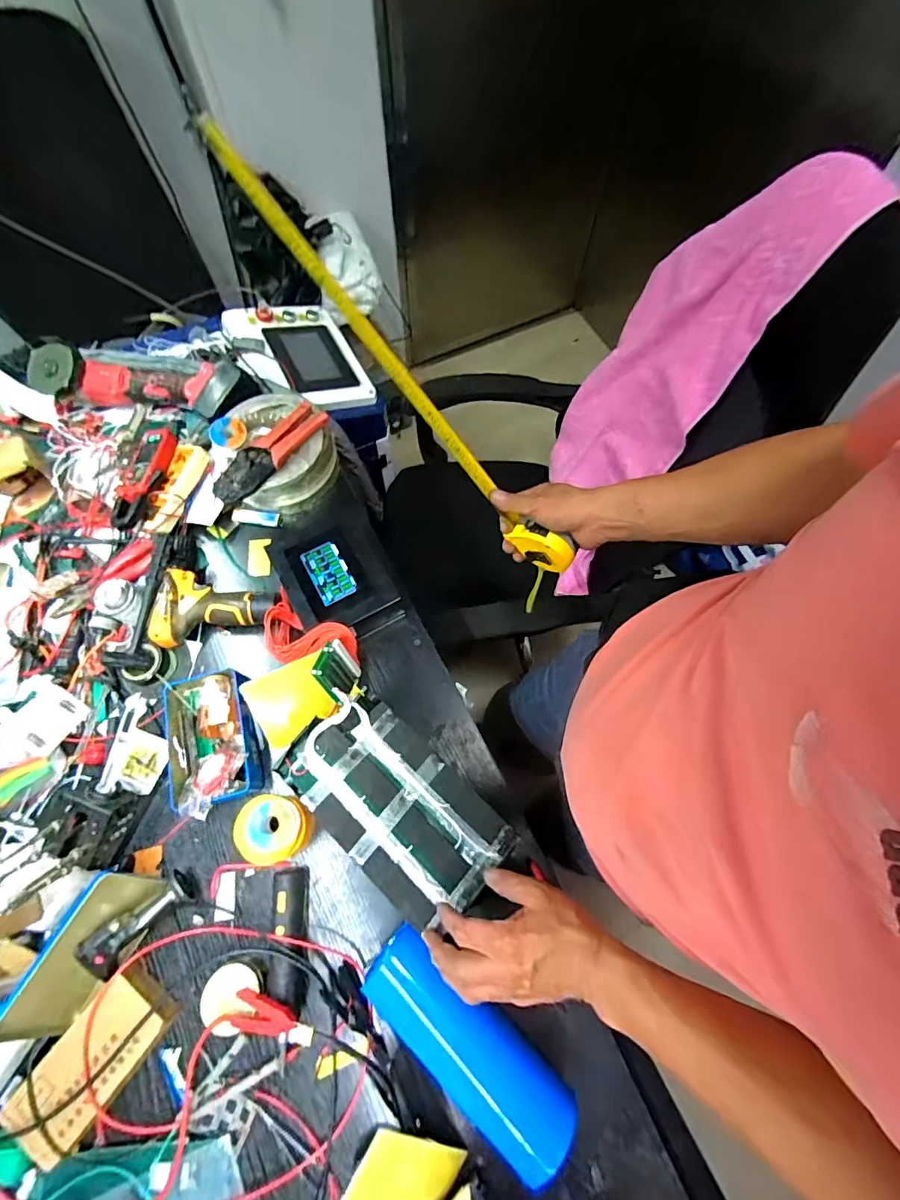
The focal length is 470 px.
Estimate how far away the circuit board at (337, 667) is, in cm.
60.0
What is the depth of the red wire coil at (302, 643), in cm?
67.0
